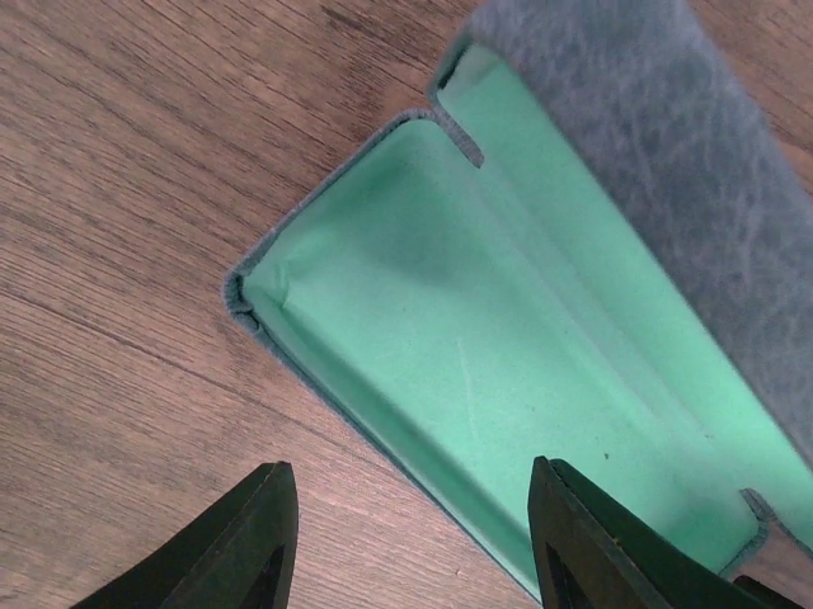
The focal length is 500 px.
Determine whether the gripper is lined up with the open case located at (508, 331) to a tolerance of 0.038 m. Write 1 for yes and 0 for no. 1
How far does the hand have to reach forward to get level with the open case located at (508, 331)? (in metres) 0.053 m
